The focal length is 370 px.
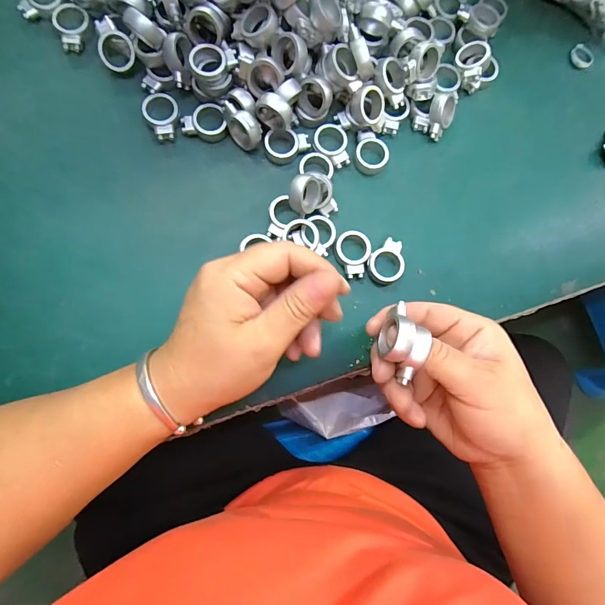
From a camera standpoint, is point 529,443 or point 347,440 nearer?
point 529,443

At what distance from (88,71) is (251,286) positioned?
0.768 feet

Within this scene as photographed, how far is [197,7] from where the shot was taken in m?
0.25

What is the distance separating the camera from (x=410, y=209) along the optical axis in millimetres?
292

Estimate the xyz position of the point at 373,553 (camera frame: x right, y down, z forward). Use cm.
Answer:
(4.1, 14.4, 21.2)

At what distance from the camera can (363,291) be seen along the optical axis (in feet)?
0.91

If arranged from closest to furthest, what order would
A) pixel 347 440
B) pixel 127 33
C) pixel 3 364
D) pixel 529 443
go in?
pixel 529 443, pixel 3 364, pixel 127 33, pixel 347 440

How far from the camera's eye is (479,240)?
292mm

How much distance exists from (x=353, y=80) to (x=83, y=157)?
206 millimetres

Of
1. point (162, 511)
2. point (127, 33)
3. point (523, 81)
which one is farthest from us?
point (162, 511)

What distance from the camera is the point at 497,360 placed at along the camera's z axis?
0.693 ft

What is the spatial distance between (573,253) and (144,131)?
1.154 feet

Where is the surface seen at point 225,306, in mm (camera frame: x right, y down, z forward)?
(-38, 2, 182)

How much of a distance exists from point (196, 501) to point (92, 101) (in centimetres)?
37.9

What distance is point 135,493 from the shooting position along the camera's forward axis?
362mm

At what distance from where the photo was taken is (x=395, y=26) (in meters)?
0.27

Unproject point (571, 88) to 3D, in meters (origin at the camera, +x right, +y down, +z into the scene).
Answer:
(0.235, -0.187, 0.323)

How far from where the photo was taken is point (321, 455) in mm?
498

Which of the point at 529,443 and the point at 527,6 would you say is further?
the point at 527,6

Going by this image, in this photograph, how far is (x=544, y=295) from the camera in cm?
29.1

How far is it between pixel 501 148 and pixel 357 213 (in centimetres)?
14.1

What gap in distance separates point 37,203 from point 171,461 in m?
0.27
